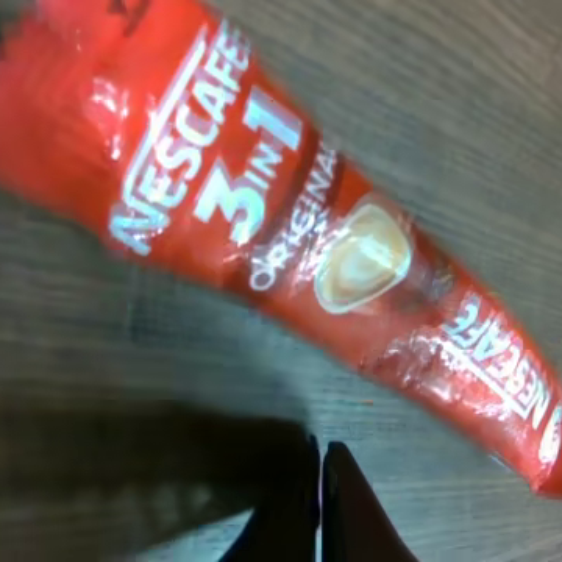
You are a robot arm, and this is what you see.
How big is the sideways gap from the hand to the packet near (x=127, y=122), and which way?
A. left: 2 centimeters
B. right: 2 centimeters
A

